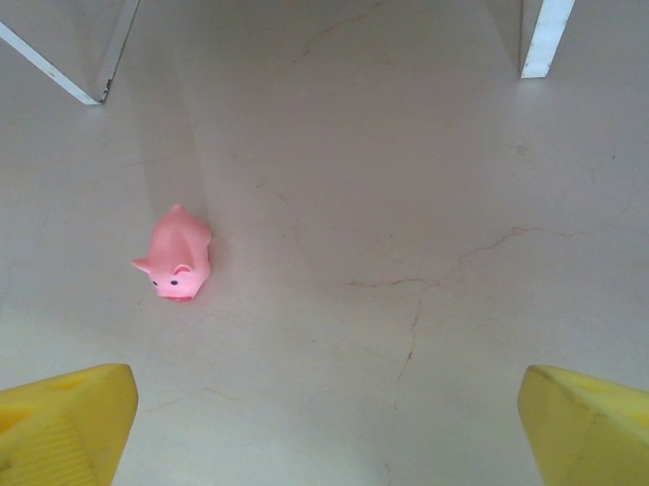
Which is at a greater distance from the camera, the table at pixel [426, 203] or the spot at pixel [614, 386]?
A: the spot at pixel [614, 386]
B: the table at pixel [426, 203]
B

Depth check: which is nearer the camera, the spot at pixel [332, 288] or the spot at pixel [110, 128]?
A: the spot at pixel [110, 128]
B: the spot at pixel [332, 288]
B

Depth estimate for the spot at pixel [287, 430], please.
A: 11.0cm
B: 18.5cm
B

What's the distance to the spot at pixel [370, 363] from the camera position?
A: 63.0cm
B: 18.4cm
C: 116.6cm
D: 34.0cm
B

